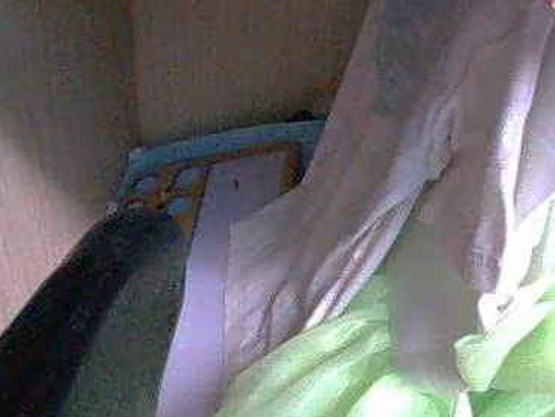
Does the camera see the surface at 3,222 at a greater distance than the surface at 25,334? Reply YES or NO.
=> YES
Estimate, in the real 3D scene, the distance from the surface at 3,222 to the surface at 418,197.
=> Approximately 315 mm.
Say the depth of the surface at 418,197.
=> Somewhere near 333 mm.
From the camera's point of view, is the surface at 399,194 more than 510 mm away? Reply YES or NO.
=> NO
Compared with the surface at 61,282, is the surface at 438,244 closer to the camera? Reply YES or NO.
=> NO
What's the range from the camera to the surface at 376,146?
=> Its depth is about 410 mm.
